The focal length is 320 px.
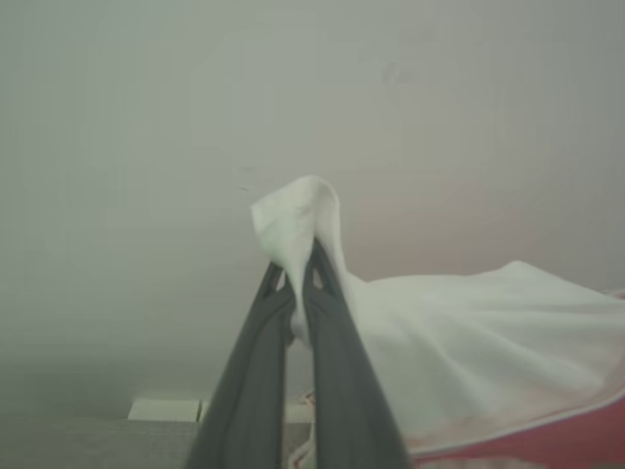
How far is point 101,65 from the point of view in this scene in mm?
254

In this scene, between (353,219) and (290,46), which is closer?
(290,46)

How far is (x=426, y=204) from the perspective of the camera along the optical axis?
303 mm

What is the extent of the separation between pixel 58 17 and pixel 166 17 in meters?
0.09

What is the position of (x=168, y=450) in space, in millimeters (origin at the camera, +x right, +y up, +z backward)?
(-107, -161, -237)

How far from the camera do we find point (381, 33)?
0.24 m

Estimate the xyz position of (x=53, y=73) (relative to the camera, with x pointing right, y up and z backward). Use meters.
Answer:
(-0.219, 0.136, -0.258)

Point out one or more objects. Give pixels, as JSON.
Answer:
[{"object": "shirt", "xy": [486, 339]}]

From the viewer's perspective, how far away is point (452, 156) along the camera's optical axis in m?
0.28

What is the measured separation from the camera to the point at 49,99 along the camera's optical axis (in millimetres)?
268

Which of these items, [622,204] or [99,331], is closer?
[622,204]

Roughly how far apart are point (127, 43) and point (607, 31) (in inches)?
16.54

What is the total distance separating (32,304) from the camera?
1.273ft

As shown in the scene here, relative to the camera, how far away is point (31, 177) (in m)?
0.31

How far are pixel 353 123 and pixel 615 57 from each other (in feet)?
0.85

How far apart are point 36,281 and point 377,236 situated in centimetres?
40.1

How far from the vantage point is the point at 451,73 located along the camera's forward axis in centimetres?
25.0
